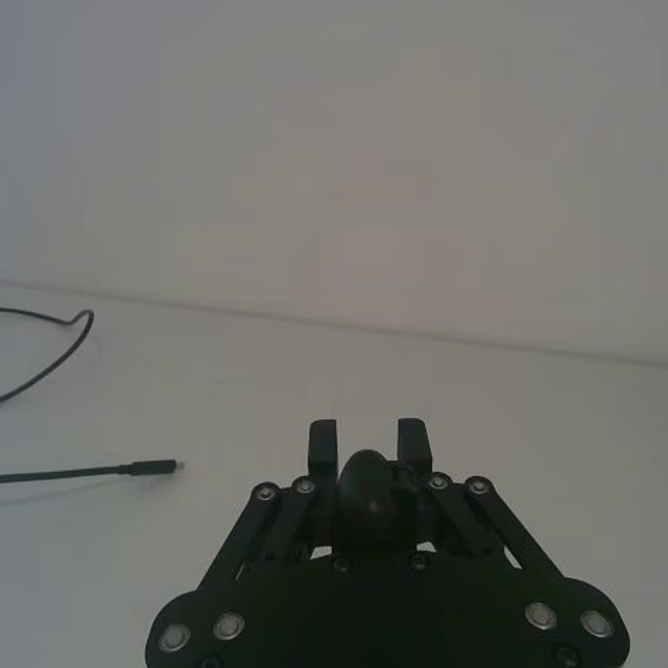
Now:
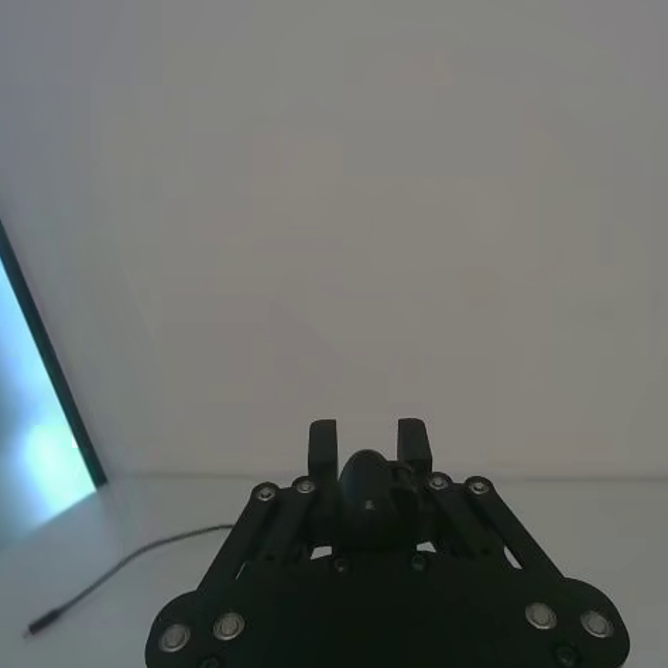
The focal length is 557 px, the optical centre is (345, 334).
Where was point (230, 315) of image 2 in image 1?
[32, 80]
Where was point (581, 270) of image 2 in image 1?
[414, 120]
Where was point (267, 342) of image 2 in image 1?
[74, 124]
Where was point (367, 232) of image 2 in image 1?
[211, 19]
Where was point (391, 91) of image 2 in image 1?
out of view
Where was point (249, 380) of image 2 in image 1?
[46, 165]
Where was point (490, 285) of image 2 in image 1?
[327, 115]
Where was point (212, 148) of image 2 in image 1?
out of view
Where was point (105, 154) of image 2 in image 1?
out of view
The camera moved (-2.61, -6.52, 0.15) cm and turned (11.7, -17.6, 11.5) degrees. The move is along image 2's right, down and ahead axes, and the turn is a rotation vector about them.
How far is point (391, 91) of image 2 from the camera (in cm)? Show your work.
In image 1: out of view, so can't triangulate
Estimated depth ≈ 55.1 cm
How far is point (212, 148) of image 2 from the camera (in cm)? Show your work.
In image 1: out of view, so can't triangulate
Estimated depth ≈ 64.8 cm
